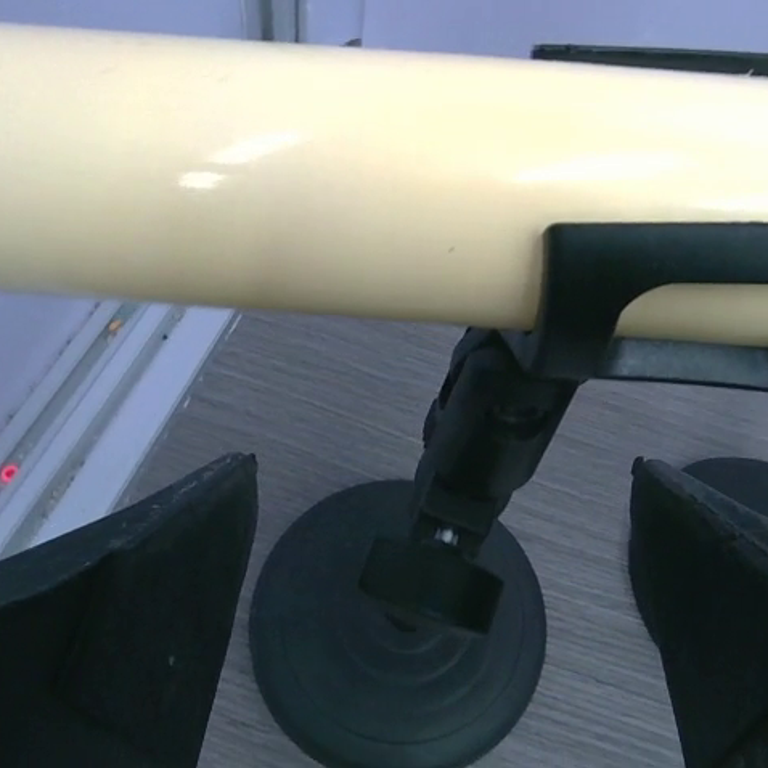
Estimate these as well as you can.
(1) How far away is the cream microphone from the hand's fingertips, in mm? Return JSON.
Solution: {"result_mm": 98}
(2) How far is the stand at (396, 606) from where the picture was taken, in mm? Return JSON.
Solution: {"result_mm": 135}
